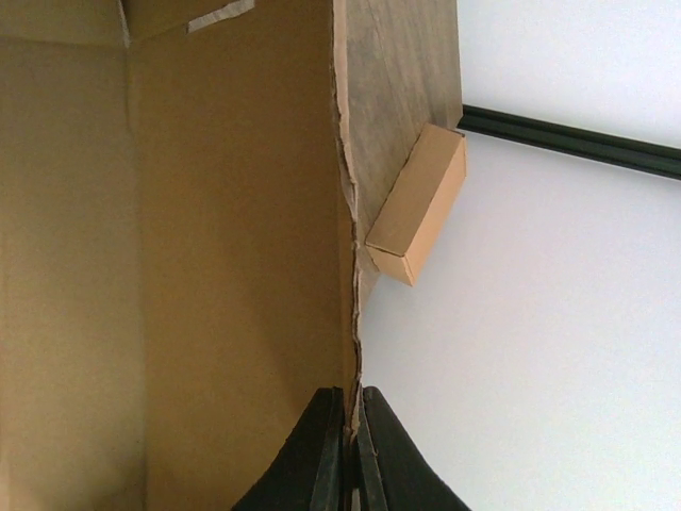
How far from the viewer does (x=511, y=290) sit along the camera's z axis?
581 millimetres

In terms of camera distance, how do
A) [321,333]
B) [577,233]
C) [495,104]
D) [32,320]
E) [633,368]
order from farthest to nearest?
[495,104]
[577,233]
[633,368]
[32,320]
[321,333]

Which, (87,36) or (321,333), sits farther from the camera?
(87,36)

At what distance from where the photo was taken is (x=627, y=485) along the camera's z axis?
46.5 cm

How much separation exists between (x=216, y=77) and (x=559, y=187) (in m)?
0.608

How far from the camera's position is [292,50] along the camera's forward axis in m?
0.121

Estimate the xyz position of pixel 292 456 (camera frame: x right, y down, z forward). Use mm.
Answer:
(-8, 30, 62)

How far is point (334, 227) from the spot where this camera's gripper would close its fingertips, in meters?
0.048

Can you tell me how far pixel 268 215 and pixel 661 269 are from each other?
0.600 m

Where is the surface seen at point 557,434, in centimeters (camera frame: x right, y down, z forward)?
(25.8, 21.3, 50.2)

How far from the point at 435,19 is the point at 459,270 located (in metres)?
0.329

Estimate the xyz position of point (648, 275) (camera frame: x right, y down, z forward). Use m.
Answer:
(0.398, 0.021, 0.540)

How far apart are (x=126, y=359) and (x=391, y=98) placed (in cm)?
36.8

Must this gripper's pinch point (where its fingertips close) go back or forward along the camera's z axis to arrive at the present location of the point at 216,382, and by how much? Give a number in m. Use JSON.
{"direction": "forward", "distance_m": 0.047}

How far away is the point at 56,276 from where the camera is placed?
0.143m

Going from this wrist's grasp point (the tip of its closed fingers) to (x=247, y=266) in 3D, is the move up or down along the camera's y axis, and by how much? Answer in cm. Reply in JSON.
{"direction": "up", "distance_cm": 3.2}

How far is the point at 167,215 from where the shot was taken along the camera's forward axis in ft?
0.478

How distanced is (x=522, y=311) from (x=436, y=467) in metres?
0.234

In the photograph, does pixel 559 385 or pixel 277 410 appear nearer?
pixel 277 410

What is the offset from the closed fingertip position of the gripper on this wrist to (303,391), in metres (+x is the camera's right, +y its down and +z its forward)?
(-0.012, 0.003, 0.025)

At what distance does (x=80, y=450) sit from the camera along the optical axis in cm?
15.3

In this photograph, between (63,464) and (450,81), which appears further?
(450,81)

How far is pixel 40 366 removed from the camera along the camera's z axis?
0.143 meters

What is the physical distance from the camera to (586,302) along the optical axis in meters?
0.548

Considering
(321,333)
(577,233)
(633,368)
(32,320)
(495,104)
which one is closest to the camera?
(321,333)

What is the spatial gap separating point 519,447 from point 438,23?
0.511m

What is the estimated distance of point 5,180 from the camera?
0.440ft
